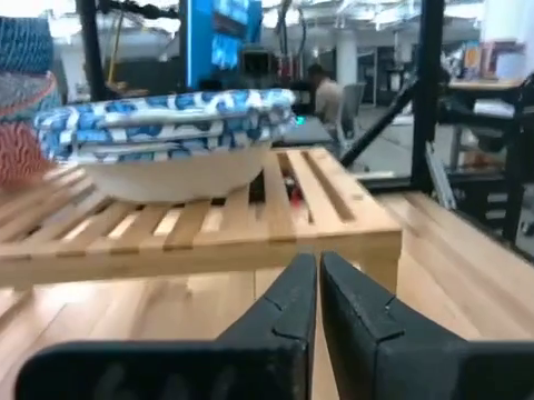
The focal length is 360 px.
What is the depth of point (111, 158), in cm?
19.6
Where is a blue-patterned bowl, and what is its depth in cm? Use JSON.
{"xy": [0, 43], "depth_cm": 24.9}
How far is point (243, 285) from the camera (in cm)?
45.8
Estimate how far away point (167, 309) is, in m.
0.41
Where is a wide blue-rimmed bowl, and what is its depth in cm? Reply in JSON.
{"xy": [159, 128], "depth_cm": 19.3}
